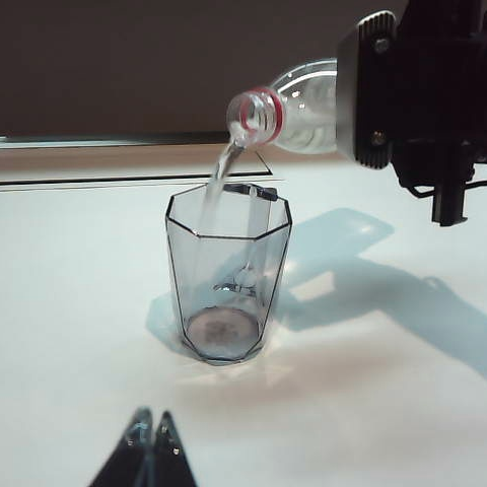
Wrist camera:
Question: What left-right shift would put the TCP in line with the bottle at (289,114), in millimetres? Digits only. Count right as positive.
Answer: +64

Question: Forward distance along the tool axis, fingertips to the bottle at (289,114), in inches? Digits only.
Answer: 9.2

